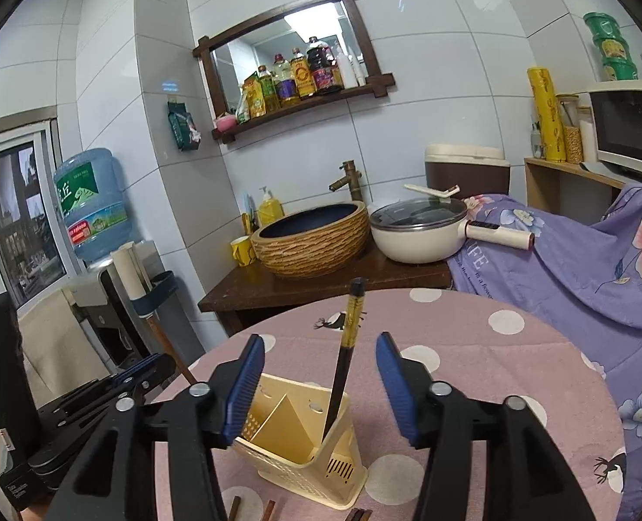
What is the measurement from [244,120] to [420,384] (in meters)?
1.087

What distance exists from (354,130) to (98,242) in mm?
1033

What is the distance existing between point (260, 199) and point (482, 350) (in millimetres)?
1042

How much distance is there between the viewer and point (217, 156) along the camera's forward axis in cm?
106.4

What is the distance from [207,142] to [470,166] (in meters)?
1.020

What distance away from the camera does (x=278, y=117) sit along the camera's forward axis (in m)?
0.969

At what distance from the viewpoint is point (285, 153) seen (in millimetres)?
1046

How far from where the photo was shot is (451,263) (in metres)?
0.640

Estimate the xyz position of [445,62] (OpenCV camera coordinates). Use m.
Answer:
(0.486, -0.784, 0.745)

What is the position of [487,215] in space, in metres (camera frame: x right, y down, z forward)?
(0.433, -0.121, 0.593)

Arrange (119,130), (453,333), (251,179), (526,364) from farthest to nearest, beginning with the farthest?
(251,179) > (119,130) > (453,333) > (526,364)

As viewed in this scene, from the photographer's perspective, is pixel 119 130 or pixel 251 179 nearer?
pixel 119 130

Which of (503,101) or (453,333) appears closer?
(453,333)

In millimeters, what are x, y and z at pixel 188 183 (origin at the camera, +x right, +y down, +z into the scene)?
(-491, -293, 881)

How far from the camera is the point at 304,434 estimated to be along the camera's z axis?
9.53 inches

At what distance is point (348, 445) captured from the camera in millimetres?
188

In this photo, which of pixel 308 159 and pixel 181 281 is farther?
pixel 308 159

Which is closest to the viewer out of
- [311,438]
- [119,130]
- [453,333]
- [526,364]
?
[311,438]

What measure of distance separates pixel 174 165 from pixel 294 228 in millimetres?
516

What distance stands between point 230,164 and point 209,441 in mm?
1219

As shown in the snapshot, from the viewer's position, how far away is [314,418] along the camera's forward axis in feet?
0.730

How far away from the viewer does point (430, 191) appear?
0.667 m

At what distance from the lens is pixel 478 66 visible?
2.333ft
